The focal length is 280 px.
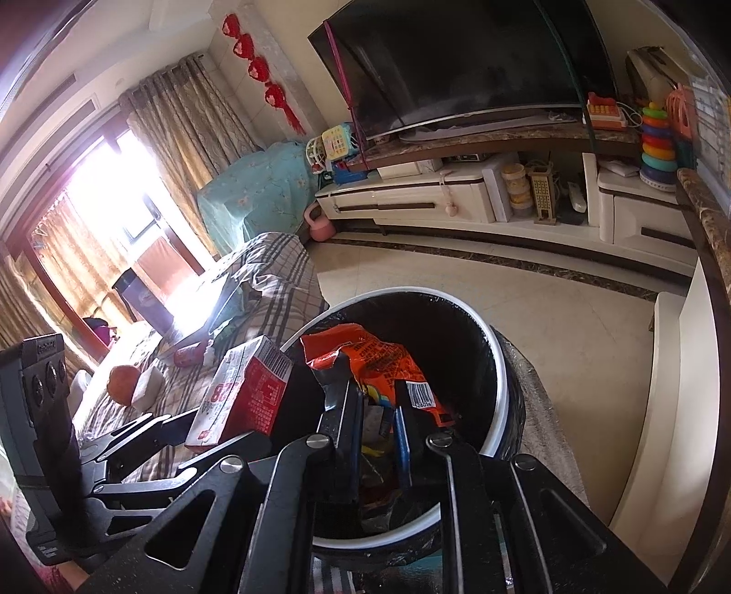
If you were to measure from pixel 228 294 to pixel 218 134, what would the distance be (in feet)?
8.033

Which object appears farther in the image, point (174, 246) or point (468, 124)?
point (174, 246)

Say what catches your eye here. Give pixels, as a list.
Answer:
- wrapper (379, 361)

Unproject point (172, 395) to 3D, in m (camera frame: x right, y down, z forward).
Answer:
(-0.307, 0.126, 0.341)

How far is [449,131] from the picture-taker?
0.882m

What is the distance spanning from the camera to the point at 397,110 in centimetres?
104.6

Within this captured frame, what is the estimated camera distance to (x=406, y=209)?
1.207 m

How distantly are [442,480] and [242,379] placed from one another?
13.3cm

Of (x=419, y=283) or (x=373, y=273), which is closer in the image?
(x=419, y=283)

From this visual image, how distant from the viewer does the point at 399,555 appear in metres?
0.104

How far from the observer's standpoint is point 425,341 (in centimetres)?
23.8

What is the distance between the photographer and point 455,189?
94.7 cm

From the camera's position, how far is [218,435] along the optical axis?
12.3cm

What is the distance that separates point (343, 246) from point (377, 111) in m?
0.817

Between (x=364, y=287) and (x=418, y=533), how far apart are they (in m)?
1.170

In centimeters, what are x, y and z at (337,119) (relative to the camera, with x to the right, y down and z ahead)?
(-21.7, -127.6, 152.1)

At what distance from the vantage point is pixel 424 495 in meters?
0.065

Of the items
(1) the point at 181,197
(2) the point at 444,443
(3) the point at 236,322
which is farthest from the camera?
(1) the point at 181,197
